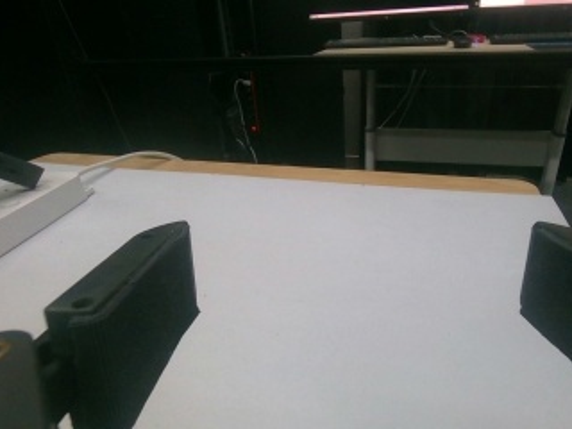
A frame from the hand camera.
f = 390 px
* **the spot at column 513, row 84 depth (from camera):** 73.7 inches
* **the spot at column 49, row 208 depth (from camera):** 16.4 inches
* **the spot at column 560, row 410 depth (from camera):** 7.0 inches
* **the spot at column 206, row 252 depth (from camera):** 13.4 inches
* **the spot at column 329, row 344 depth (from camera):** 9.1 inches
